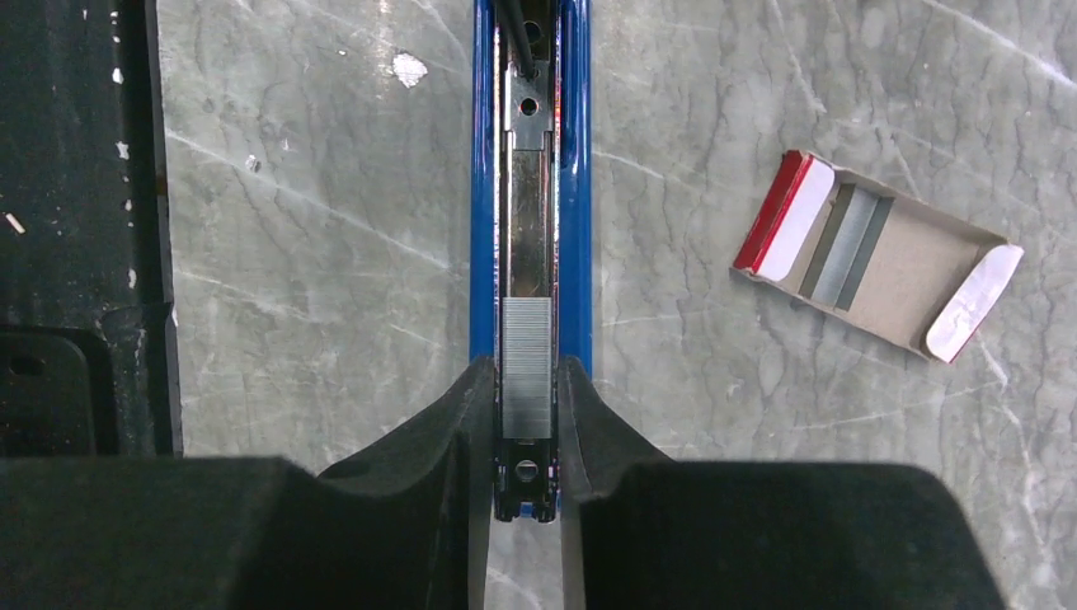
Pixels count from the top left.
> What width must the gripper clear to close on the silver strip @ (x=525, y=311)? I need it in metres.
0.012m.
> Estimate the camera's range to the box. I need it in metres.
0.166m.
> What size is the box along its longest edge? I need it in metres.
0.073m.
